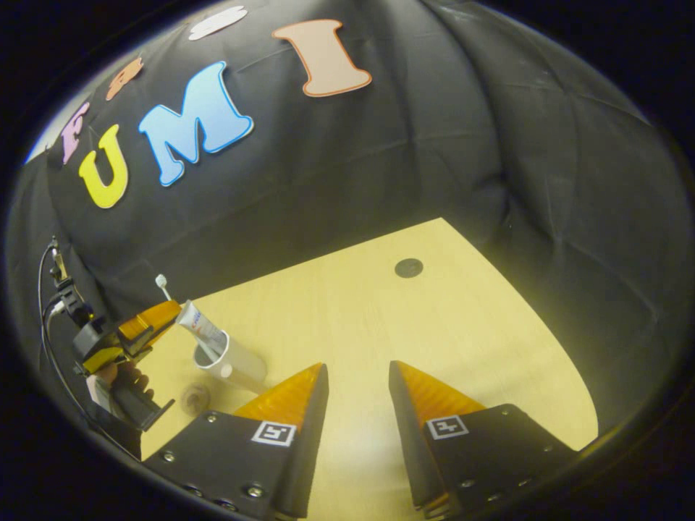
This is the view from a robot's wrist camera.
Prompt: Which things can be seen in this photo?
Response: There is a wooden table, a white cup, a toothpaste tube, a toothbrush, two grippers, black cloth and colorful letters.

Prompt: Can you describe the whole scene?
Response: A fisheye view looks over a light wooden surface with black cloth draped behind it and colorful letters on the cloth. A gripper with orange-and-black fingers is in the foreground, and another gripper is at the left. Near them is a white cup with a tube leaning in it.

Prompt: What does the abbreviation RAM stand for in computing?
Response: RAM stands for random-access memory.

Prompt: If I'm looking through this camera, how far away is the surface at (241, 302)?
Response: 0.487 meters

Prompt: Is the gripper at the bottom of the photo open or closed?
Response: The gripper is open, with a gap between its two fingers.

